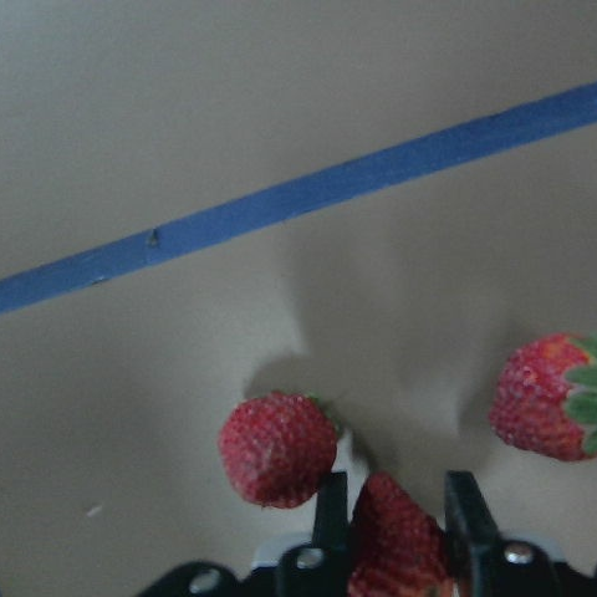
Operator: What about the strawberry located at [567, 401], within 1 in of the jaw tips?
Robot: No
